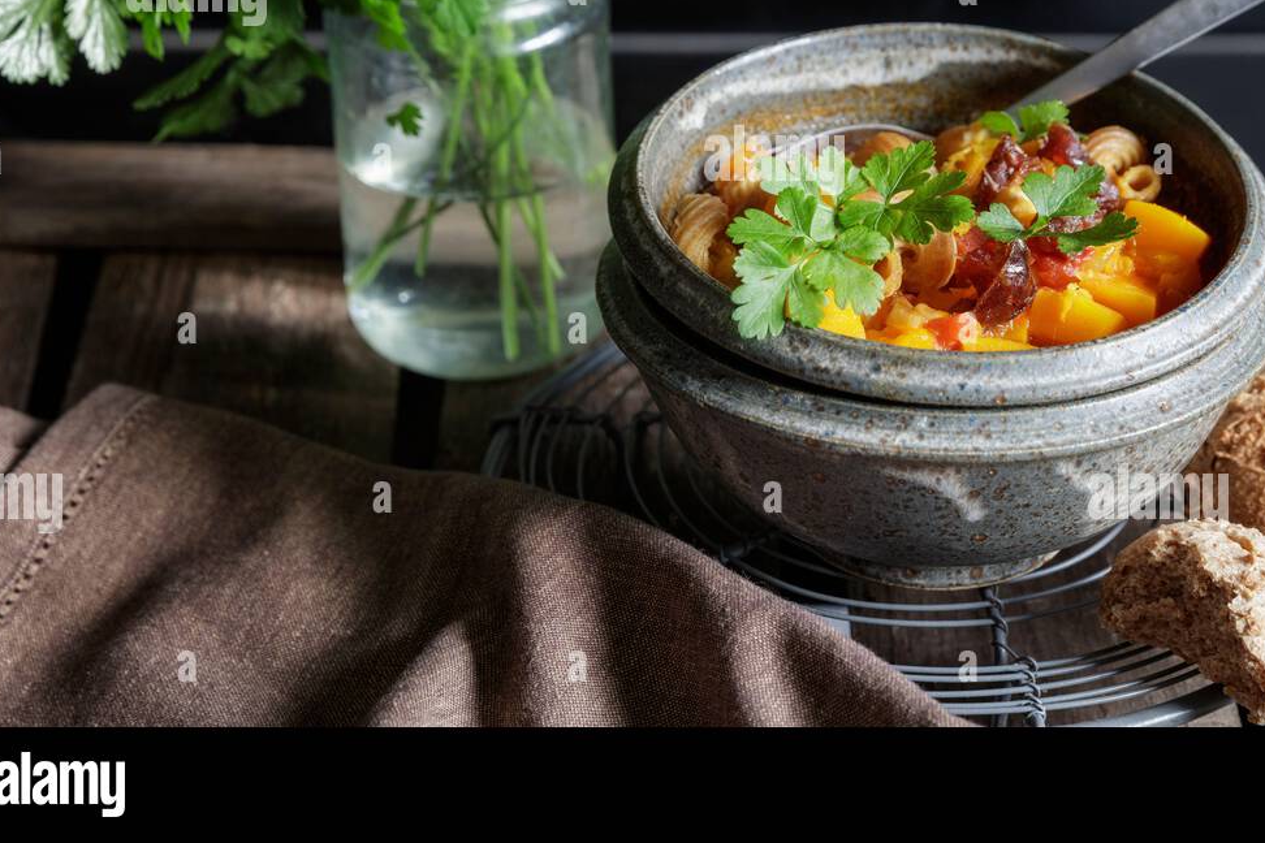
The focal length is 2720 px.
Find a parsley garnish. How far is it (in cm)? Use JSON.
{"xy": [834, 233], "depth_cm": 60.1}
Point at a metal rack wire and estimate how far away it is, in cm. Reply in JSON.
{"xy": [1017, 615], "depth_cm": 66.2}
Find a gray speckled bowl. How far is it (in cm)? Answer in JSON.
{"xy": [919, 410], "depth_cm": 58.5}
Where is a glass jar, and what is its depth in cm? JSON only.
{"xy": [476, 172], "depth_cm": 72.1}
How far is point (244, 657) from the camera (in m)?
0.628
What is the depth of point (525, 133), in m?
0.724
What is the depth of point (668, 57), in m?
0.879
